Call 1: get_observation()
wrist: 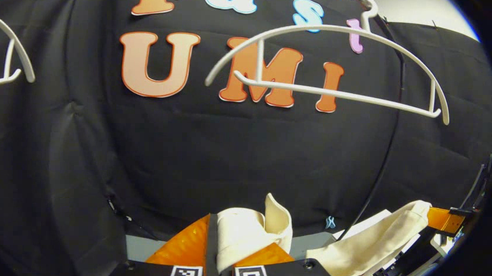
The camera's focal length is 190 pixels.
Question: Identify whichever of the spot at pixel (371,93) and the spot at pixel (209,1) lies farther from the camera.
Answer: The spot at pixel (371,93).

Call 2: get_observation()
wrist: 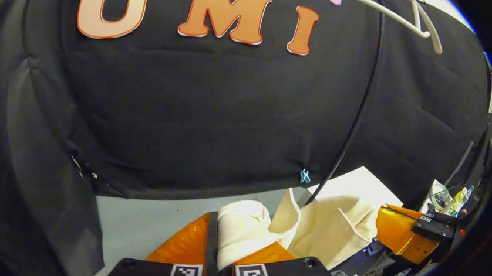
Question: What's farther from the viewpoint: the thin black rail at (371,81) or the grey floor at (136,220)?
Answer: The grey floor.

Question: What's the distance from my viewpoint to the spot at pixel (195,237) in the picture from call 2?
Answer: Approx. 3.6 in.

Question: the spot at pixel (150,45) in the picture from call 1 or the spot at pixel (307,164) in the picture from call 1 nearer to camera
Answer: The spot at pixel (150,45) in the picture from call 1.

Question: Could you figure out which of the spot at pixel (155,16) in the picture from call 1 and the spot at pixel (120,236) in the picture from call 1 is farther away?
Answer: The spot at pixel (120,236) in the picture from call 1.

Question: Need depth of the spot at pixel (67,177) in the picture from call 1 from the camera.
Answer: Approx. 19.6 in.

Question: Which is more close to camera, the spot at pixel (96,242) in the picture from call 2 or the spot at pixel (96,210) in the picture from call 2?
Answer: The spot at pixel (96,242) in the picture from call 2.

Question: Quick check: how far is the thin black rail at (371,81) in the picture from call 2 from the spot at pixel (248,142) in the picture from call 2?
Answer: Approx. 30.8 in.

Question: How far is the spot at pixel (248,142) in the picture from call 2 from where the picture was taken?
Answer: Approx. 42.9 in.

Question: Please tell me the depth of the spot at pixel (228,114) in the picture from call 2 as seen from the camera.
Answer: Approx. 35.9 in.

